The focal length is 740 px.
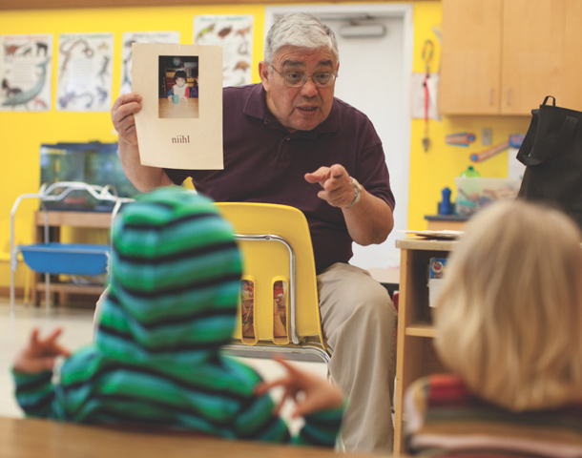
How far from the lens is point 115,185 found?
5602 mm

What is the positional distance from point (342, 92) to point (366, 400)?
3.99 metres

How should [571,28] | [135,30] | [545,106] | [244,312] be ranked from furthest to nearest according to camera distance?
[135,30], [571,28], [545,106], [244,312]

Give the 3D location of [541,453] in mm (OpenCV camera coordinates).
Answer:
(247, 221, 733)

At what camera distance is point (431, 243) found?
1766 millimetres

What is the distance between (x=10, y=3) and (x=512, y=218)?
20.2ft

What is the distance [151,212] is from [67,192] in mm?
5135

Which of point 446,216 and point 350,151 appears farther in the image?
point 446,216

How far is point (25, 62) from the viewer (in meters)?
6.09

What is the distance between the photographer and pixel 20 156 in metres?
6.07

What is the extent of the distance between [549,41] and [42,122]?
3.90 meters

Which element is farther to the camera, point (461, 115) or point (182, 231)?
point (461, 115)

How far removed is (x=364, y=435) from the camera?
1.77 meters

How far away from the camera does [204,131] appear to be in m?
2.03

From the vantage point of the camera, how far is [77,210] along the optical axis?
5504mm

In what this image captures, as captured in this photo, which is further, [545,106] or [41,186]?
[41,186]

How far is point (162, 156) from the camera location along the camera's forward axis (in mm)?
2016

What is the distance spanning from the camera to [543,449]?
2.40 feet

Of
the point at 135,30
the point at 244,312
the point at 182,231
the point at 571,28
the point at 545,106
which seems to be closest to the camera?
the point at 182,231

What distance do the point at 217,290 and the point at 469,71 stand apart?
4385 millimetres

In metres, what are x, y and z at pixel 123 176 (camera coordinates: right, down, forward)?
(-1.25, -0.39, 5.55)

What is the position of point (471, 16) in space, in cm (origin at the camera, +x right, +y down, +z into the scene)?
(116, -136, 476)
